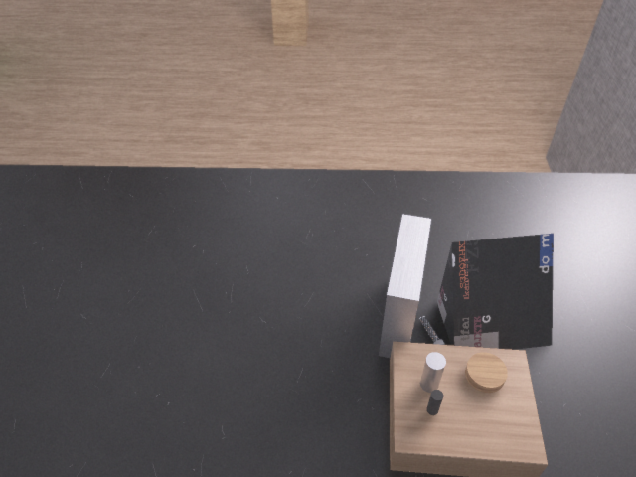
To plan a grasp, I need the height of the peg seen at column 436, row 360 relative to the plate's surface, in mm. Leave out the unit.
35
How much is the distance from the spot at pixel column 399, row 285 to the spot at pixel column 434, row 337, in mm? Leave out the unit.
90
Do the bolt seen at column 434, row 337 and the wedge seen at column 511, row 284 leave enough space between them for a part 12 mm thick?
No
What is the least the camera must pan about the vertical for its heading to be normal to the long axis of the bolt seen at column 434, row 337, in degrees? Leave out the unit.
68
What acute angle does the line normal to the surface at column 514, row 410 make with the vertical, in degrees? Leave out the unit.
0
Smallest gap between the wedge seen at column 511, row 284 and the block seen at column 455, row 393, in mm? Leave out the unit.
11
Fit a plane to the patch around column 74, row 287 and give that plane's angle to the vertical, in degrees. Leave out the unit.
90
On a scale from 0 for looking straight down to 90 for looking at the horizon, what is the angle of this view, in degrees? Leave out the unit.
43
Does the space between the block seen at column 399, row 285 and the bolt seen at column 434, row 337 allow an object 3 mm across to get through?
Yes
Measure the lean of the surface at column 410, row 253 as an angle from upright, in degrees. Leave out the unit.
90
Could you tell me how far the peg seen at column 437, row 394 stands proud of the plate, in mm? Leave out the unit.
24
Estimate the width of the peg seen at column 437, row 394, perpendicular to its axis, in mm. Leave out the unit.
9
